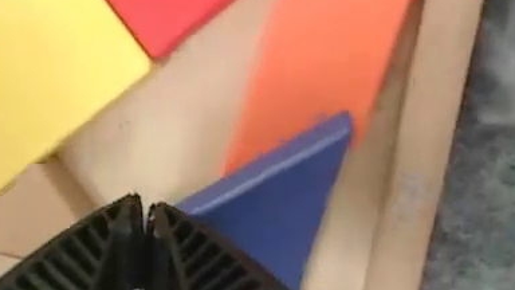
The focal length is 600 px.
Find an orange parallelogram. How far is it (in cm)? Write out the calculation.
Pixel: (339, 32)
Opposite edges: (269, 17), (388, 63)
Size in the image = √((388 - 269)² + (63 - 17)²) = 128 px
Real size ≈ 2.6 cm
Distance from the camera = focal length × real size / size in the image = 600 × 2.6 / 128 = 12.2 cm
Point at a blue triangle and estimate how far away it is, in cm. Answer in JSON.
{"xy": [278, 194], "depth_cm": 12.0}
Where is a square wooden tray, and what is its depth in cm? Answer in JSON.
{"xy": [444, 66], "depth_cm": 11.8}
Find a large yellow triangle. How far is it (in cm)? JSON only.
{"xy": [23, 55], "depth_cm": 13.9}
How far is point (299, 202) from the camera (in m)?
0.121
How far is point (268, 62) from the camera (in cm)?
12.7
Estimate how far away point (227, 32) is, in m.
0.133
